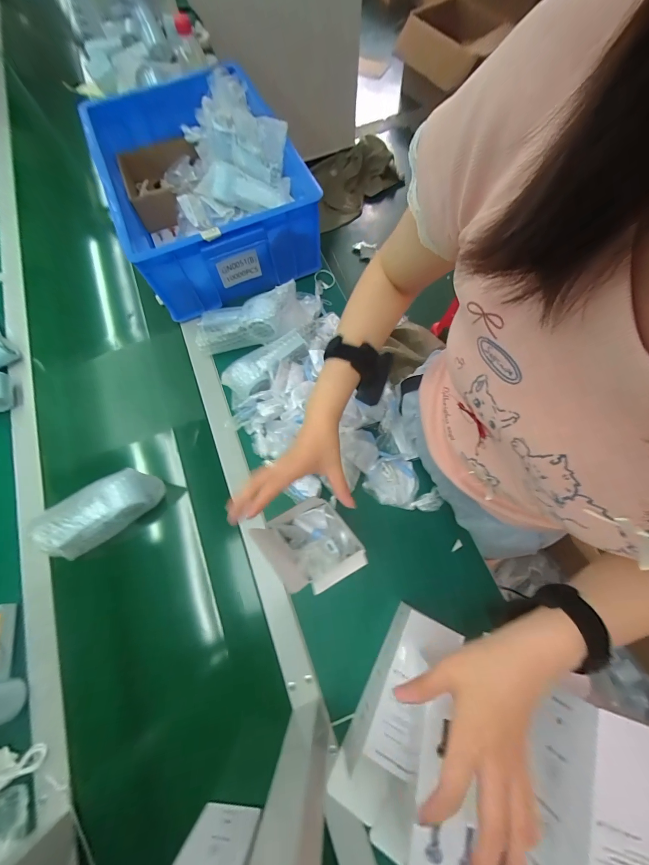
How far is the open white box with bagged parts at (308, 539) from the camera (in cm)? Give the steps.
Endpoints: (287, 510), (334, 585)
Actual size ~ 9.8 cm
Size in pixels = sqrt((334 - 287)**2 + (585 - 510)**2) = 89 px
Focal length ~ 320 px
Distance from the camera = focal length * actual size / size in pixels = 320 * 9.8 / 89 = 35.2 cm
